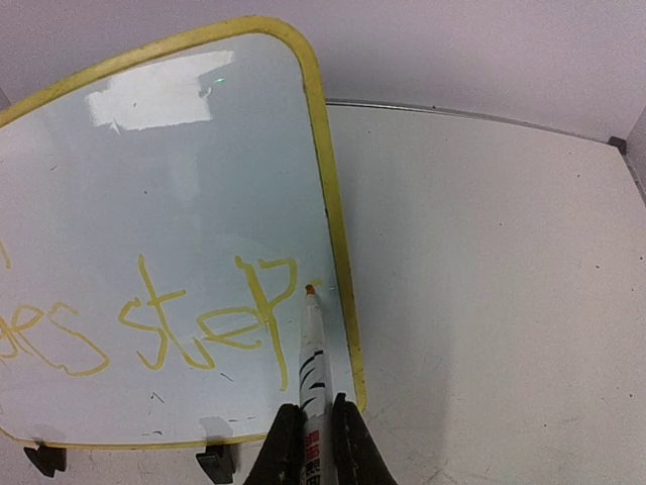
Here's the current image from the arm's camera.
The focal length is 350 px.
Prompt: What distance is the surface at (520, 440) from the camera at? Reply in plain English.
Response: The surface at (520, 440) is at a depth of 19.0cm.

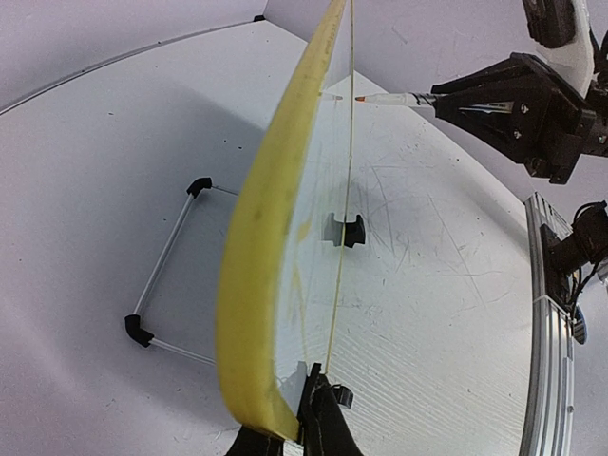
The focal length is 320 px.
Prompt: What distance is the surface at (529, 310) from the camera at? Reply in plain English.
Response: The surface at (529, 310) is at a depth of 38.7cm.

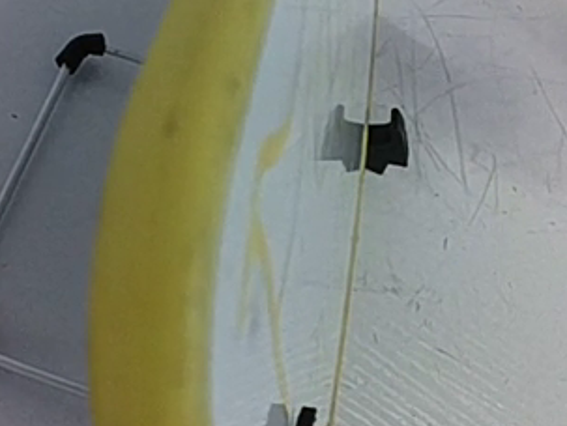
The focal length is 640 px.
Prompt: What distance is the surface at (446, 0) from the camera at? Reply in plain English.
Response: The surface at (446, 0) is at a depth of 42.9cm.

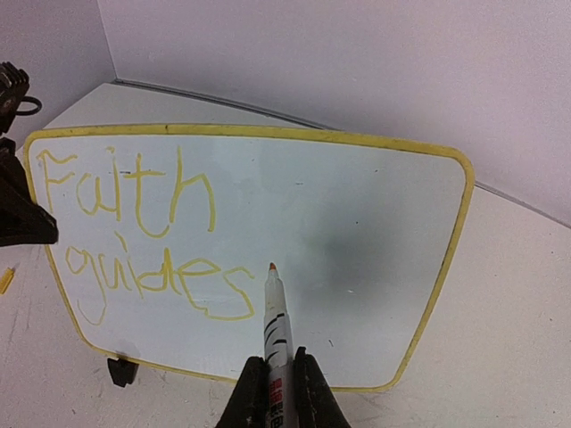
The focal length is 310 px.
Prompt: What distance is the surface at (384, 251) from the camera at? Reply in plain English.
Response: The surface at (384, 251) is at a depth of 19.1cm.

